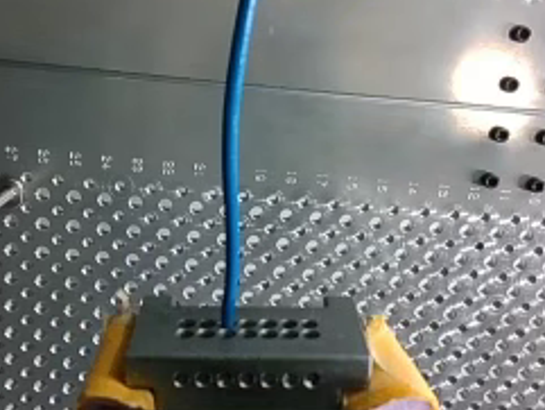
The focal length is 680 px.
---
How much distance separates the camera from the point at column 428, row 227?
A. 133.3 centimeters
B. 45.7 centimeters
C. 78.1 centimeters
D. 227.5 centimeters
B

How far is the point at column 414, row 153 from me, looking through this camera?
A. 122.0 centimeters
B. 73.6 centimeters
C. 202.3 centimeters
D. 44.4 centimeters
D

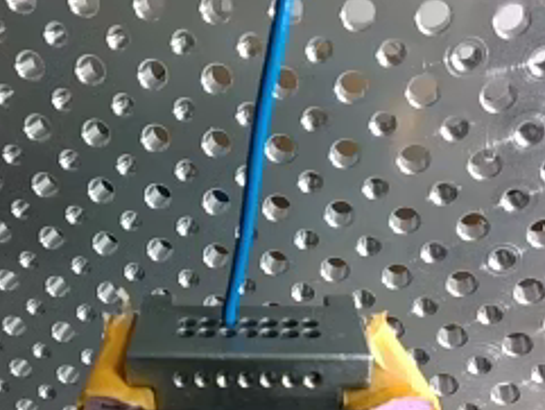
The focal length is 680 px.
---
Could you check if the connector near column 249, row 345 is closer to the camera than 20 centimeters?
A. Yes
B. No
A

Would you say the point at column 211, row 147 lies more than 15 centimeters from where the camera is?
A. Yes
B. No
A

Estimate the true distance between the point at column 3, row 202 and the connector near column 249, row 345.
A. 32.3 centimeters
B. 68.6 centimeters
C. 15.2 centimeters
C

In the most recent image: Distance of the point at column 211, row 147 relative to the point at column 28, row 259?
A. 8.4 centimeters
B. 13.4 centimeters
A

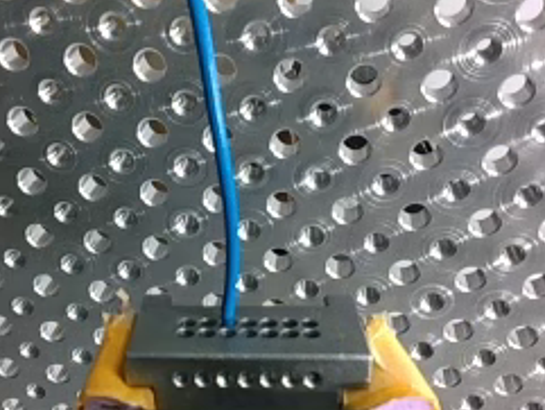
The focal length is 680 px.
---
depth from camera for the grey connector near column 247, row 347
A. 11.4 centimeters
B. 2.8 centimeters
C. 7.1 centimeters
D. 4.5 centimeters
A

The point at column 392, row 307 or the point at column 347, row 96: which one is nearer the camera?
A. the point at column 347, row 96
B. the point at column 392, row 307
A

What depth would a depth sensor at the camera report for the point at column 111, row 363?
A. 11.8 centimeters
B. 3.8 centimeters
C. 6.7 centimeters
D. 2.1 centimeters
A

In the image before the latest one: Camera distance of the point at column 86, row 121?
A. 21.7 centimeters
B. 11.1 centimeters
A

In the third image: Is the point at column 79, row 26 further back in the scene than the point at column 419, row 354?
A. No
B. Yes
A

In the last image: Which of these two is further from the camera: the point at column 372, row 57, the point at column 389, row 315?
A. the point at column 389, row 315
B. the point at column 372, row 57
A

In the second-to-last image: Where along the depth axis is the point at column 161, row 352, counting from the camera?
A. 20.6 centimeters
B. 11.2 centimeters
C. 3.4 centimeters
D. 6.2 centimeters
B

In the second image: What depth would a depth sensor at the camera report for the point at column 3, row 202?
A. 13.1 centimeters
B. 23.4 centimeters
B

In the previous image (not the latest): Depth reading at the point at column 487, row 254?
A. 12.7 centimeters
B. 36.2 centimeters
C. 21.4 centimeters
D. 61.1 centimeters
C

